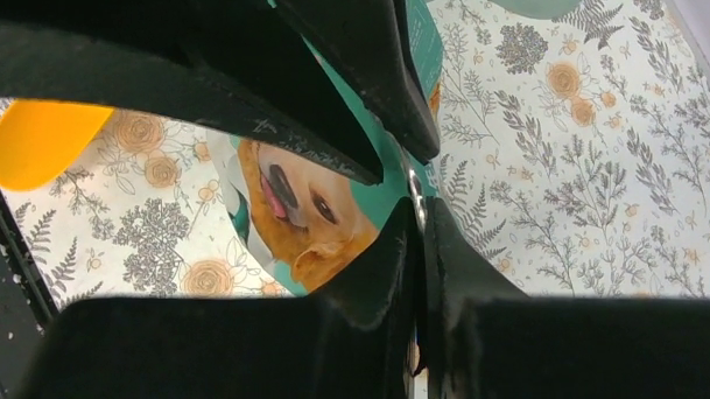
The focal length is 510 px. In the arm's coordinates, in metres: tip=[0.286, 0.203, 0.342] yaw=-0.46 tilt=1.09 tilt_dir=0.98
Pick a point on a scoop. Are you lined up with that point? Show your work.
Scoop: pixel (43, 133)
Spot straight below the gripper: (337, 236)
Error right in the image ≈ -0.233 m
Error up in the image ≈ 0.076 m
Image right, in the arm's axes = (cos(yaw), sin(yaw)) = (cos(-0.46), sin(-0.46)) = (0.896, -0.444)
Image up, in the arm's axes = (-sin(yaw), cos(yaw)) = (0.444, 0.896)
Move = error right · image right + error up · image up = -0.233 · (0.896, -0.444) + 0.076 · (0.444, 0.896) = (-0.175, 0.172) m
Goal = tip + move = (0.286, 0.203) + (-0.175, 0.172) = (0.111, 0.375) m
Distance to move = √((-0.175)² + 0.172²) = 0.245 m
Lined up (within 0.02 m)? 0.245 ≥ 0.02, so no
